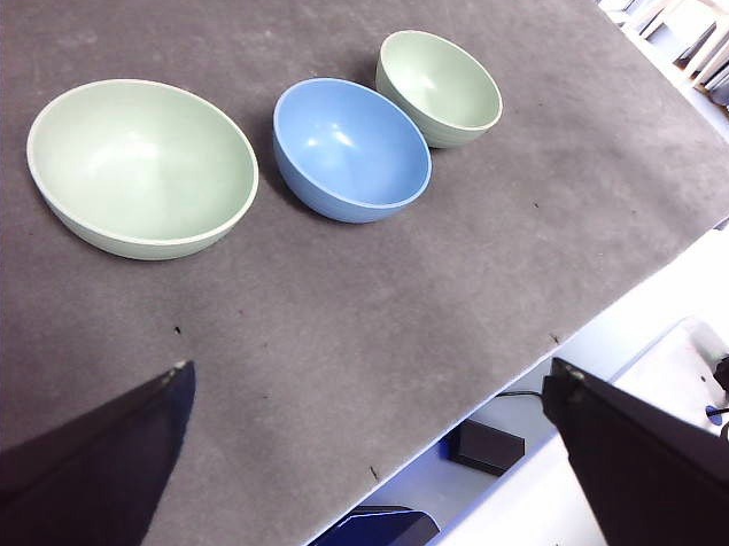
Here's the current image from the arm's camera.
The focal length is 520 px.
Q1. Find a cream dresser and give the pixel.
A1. I don't see a cream dresser.

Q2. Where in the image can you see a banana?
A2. I'd need a view that shows the banana, and this one doesn't.

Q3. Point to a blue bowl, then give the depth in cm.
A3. (350, 149), 48 centimeters

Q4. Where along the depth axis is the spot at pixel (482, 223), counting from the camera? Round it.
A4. 52 centimeters

